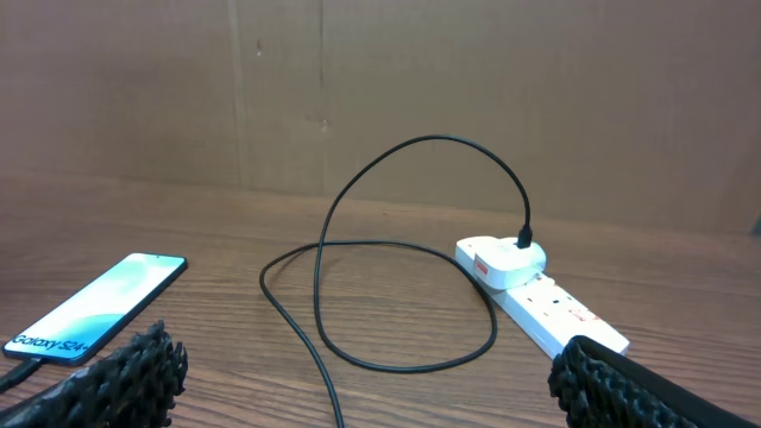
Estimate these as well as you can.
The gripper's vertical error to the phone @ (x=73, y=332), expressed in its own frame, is 16.8 cm down.
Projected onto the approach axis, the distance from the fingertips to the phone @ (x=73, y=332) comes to 19.2 cm.
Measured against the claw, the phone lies left.
